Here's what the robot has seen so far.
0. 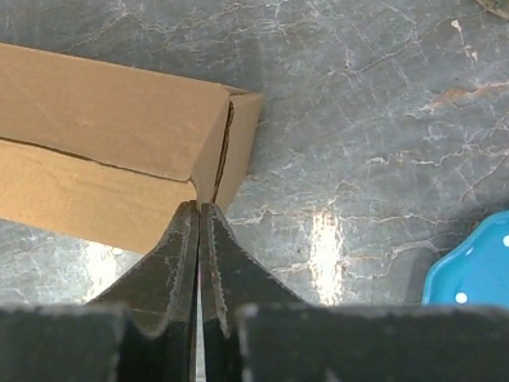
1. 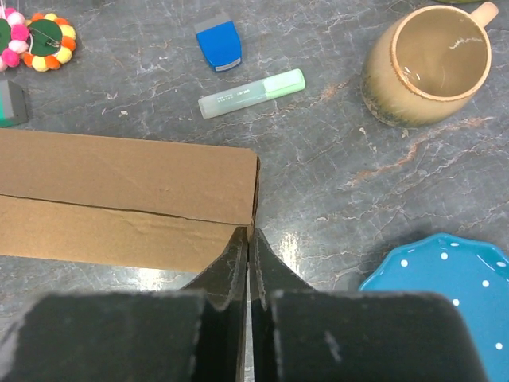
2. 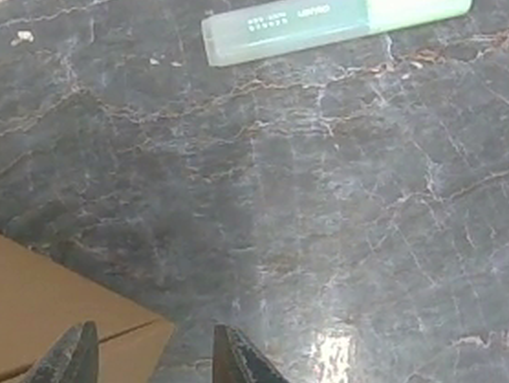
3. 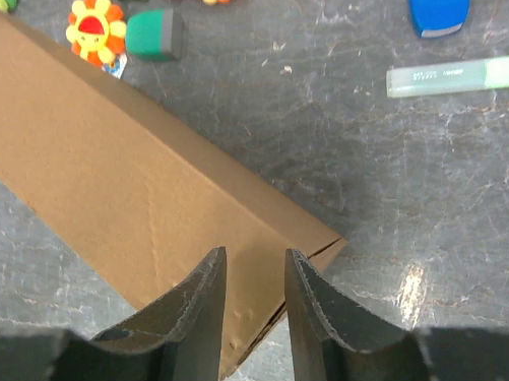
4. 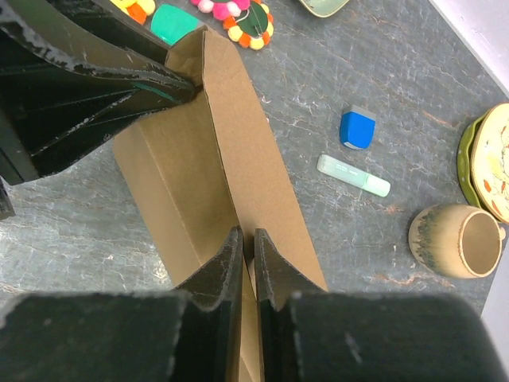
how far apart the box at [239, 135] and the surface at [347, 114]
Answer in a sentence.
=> The box at [239, 135] and the surface at [347, 114] are 30.8 centimeters apart.
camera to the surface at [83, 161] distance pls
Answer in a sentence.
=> The surface at [83, 161] is at a depth of 30.4 centimeters.
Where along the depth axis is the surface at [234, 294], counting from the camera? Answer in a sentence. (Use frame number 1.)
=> The image puts the surface at [234, 294] at a depth of 7.6 centimeters.
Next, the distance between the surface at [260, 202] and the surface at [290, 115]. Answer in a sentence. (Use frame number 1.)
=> The surface at [260, 202] and the surface at [290, 115] sit about 10.1 centimeters from each other.
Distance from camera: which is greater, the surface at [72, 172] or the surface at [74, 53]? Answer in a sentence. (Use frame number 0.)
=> For the surface at [72, 172] versus the surface at [74, 53], the deeper object is the surface at [74, 53].
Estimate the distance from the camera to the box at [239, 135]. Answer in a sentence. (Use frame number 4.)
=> The distance from the camera to the box at [239, 135] is 14.6 centimeters.
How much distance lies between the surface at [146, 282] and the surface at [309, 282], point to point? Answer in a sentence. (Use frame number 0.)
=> The actual distance between the surface at [146, 282] and the surface at [309, 282] is close to 28.2 centimeters.
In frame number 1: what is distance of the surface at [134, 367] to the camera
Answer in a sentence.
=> Measured from the camera, the surface at [134, 367] is 2.9 centimeters away.
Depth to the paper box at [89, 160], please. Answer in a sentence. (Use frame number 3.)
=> The distance from the camera to the paper box at [89, 160] is 18.5 centimeters.
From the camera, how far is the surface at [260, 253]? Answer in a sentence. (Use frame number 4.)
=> The distance from the camera to the surface at [260, 253] is 10.9 centimeters.
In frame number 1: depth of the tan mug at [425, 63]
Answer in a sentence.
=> In camera coordinates, the tan mug at [425, 63] has a depth of 32.0 centimeters.
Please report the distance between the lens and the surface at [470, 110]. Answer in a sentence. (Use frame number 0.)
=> The surface at [470, 110] is at a depth of 35.5 centimeters.
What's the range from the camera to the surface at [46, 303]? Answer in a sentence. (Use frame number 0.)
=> Along the camera's viewing axis, the surface at [46, 303] is 37.2 centimeters out.
